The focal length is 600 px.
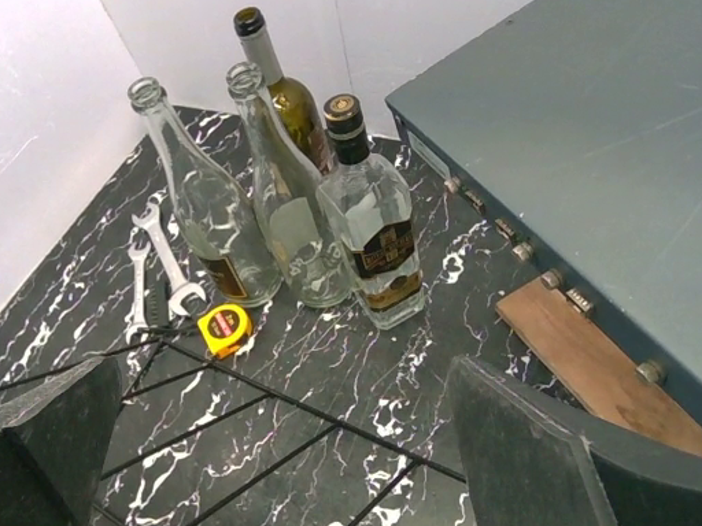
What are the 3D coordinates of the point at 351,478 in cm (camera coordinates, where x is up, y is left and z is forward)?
(-20.8, 0.0, 56.6)

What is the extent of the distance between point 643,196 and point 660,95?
0.236 feet

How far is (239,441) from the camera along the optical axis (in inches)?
24.03

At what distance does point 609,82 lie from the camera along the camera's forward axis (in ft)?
1.213

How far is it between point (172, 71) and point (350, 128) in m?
0.595

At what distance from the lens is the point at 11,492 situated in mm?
86

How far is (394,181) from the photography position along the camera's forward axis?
1.689 ft

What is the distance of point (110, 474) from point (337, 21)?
58.7 centimetres

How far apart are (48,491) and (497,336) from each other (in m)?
0.569

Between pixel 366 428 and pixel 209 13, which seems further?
pixel 209 13

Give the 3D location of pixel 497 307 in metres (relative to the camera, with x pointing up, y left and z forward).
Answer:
(-0.047, -0.151, 0.639)

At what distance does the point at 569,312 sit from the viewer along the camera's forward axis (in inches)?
24.28

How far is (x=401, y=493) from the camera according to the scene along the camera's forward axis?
1.807ft

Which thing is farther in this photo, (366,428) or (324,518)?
(366,428)

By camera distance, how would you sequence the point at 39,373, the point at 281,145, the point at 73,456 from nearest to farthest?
1. the point at 73,456
2. the point at 281,145
3. the point at 39,373

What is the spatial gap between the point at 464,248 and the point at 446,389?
0.586 feet

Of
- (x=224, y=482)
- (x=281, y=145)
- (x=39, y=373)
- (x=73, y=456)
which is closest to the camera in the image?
(x=73, y=456)

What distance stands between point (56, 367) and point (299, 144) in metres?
0.415

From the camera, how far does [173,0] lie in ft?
2.696

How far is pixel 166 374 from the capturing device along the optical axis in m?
0.677

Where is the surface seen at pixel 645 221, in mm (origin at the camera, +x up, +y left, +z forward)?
(20, -146, 314)

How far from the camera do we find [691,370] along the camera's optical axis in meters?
0.269

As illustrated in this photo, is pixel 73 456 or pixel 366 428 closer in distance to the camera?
pixel 73 456
